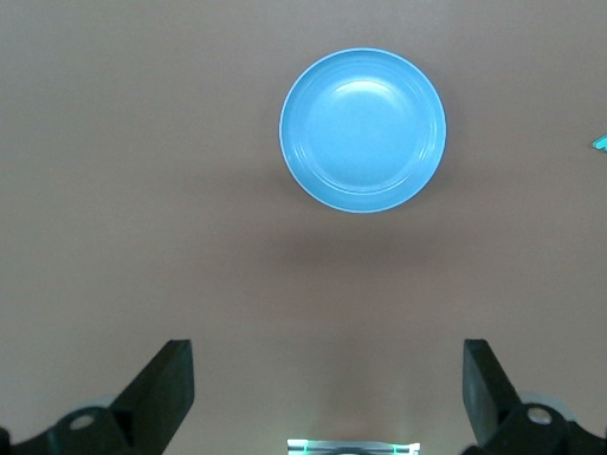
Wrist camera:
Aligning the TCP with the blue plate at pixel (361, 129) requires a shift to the right.
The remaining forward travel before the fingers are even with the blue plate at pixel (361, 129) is 0.408 m.
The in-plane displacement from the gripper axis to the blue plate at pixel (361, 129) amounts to 0.013 m right and 0.085 m up.
